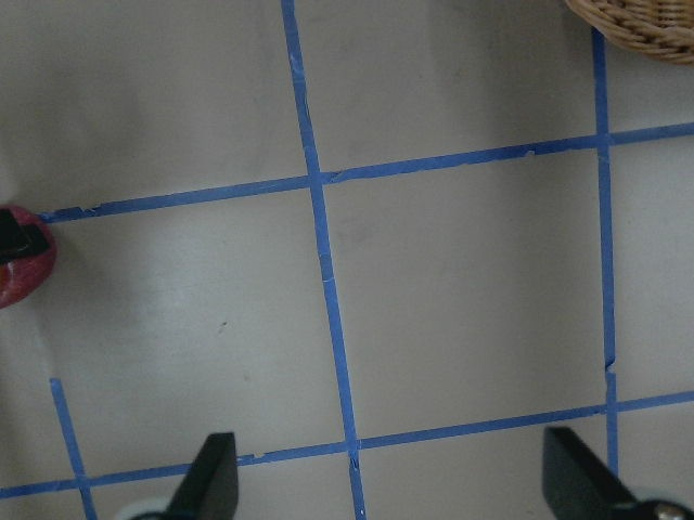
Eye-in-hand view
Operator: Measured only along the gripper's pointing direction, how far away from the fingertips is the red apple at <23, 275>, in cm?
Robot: ~20.1 cm
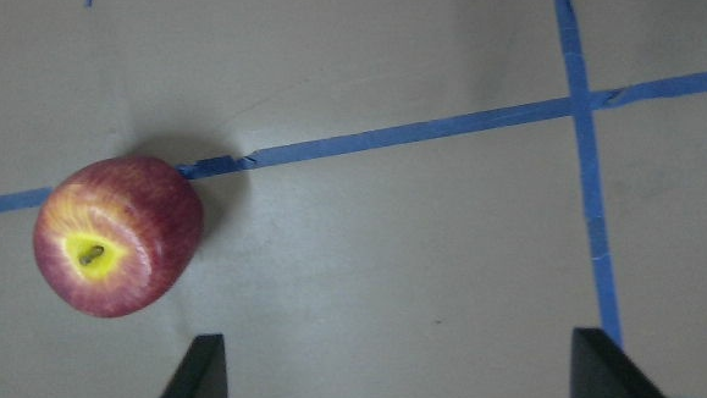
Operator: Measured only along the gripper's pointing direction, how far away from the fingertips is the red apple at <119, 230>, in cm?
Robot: ~10.0 cm
